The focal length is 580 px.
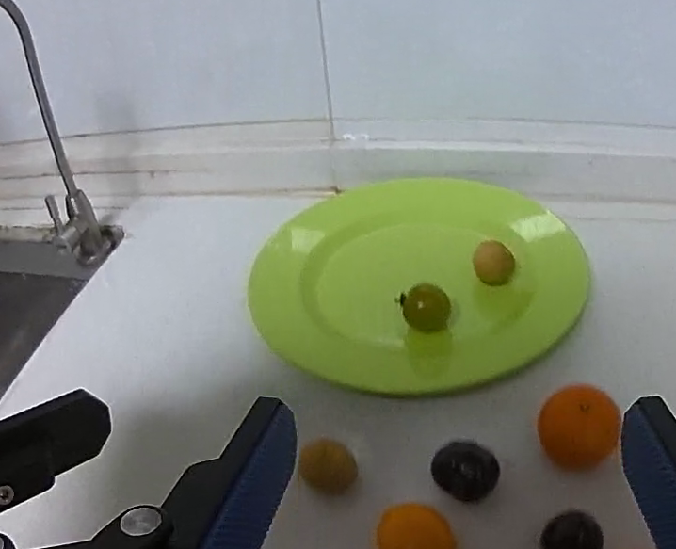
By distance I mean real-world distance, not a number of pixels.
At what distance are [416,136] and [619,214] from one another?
6.97 inches

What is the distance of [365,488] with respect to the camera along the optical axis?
0.267 meters

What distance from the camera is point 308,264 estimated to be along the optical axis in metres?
0.400

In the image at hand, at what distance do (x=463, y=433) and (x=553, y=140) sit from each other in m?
0.261

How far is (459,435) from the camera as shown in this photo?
28.2 cm

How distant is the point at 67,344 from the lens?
385 millimetres

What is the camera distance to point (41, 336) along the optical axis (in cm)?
40.5

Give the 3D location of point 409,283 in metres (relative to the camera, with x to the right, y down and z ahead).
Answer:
(0.047, 0.006, 0.379)

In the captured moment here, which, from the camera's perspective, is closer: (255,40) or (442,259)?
(442,259)

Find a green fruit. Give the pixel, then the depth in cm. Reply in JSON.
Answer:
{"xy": [427, 307], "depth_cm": 32.8}

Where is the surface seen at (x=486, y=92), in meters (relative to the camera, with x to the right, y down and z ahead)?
(0.112, -0.141, 0.423)

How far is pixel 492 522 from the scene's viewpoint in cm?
24.0

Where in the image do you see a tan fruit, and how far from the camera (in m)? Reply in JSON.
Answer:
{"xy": [493, 262], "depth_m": 0.352}

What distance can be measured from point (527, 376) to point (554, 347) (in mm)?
29

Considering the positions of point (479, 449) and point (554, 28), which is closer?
point (479, 449)

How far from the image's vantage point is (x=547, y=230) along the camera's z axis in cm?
38.0

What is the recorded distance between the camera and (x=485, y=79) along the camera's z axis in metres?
0.417

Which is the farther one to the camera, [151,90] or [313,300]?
[151,90]

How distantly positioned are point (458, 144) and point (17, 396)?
38.2cm

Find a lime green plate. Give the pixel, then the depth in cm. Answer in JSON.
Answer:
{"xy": [338, 345], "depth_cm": 33.4}
